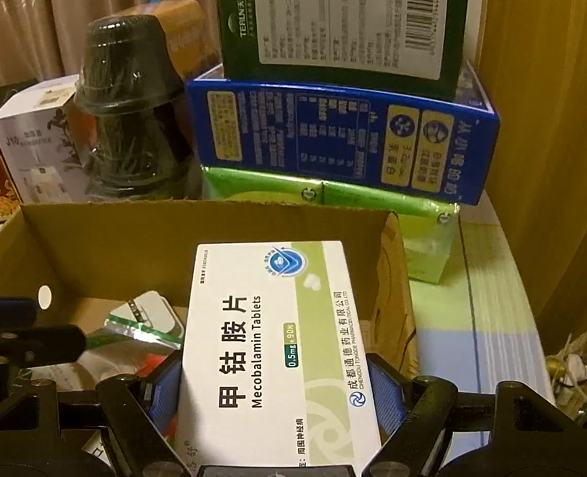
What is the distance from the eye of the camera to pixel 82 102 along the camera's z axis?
323 mm

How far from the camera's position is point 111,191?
15.30 inches

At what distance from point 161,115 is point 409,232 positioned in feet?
0.903

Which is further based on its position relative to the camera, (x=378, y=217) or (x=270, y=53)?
(x=270, y=53)

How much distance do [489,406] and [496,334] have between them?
30.0 cm

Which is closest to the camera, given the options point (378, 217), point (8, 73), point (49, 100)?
point (378, 217)

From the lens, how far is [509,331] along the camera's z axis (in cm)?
33.5

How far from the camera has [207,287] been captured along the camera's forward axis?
0.146 meters

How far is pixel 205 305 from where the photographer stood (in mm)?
139

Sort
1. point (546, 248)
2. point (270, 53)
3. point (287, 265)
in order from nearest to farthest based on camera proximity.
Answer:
point (287, 265) → point (270, 53) → point (546, 248)

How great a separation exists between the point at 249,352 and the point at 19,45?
179.0cm

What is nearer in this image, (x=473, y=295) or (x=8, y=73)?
(x=473, y=295)

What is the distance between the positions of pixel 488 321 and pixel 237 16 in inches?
14.29

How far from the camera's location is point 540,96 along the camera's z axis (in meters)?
0.442

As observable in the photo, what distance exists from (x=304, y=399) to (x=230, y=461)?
0.030 meters

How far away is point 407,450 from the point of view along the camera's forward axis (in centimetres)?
6.1

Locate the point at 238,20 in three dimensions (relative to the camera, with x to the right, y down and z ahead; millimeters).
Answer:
(-44, -183, 286)

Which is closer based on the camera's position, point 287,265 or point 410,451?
point 410,451

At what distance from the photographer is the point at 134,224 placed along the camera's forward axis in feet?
0.977

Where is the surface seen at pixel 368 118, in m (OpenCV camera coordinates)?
(0.062, -0.099, 0.306)

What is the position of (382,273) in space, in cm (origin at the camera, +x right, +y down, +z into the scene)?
(6.2, 2.4, 26.5)

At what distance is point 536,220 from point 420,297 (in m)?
0.362

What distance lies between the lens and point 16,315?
0.159 metres
